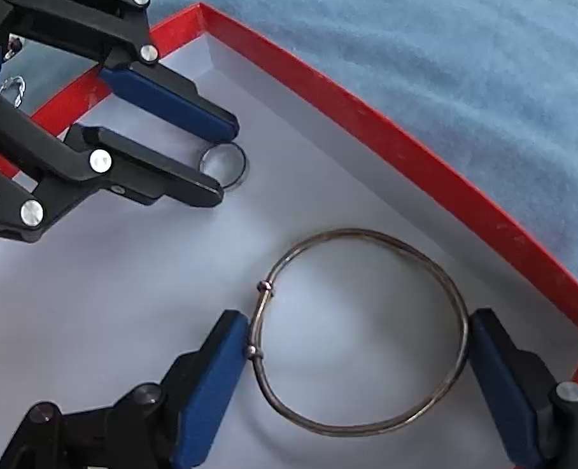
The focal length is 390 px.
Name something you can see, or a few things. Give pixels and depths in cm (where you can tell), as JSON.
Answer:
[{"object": "white floor", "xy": [310, 192], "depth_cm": 13.8}, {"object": "small silver ring", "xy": [225, 163]}, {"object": "thin metal bangle", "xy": [363, 330]}]

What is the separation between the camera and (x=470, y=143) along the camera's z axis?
13.3 centimetres

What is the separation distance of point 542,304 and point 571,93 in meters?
0.110

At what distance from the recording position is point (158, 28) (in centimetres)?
14.1

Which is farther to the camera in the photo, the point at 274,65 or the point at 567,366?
the point at 274,65

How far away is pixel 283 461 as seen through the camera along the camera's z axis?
10.9cm

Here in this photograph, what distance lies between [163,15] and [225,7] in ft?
0.117

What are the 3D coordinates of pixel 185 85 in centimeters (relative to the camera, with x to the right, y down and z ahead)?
(-4.1, -5.5, 13.7)

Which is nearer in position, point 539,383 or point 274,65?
point 539,383

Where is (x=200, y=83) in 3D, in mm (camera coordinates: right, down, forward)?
(-41, -66, 164)

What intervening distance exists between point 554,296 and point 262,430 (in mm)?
97

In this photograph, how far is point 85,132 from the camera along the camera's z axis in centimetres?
11.1

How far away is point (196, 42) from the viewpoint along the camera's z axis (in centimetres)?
15.6

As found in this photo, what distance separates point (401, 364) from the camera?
114 mm

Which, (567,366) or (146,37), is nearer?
(567,366)

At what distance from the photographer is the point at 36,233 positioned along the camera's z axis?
0.315 feet

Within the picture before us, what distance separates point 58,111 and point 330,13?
5.19 inches

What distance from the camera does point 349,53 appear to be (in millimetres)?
156
